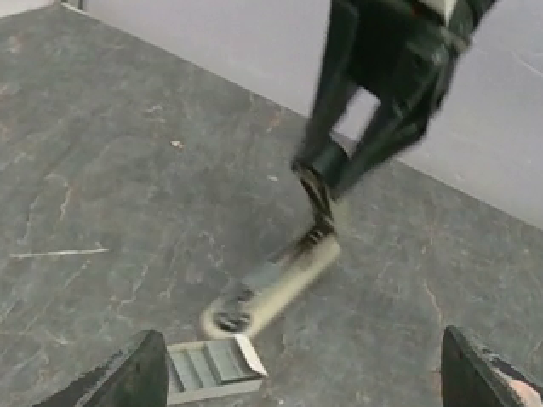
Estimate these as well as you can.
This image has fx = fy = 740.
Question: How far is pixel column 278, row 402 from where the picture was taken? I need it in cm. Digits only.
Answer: 47.2

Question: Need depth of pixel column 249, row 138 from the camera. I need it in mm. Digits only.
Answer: 758

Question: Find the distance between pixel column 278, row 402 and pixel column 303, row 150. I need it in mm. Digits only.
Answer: 164

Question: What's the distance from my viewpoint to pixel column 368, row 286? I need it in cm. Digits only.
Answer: 60.0

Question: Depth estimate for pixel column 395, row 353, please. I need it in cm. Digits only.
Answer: 54.0

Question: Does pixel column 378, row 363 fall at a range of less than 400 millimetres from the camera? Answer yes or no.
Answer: No.

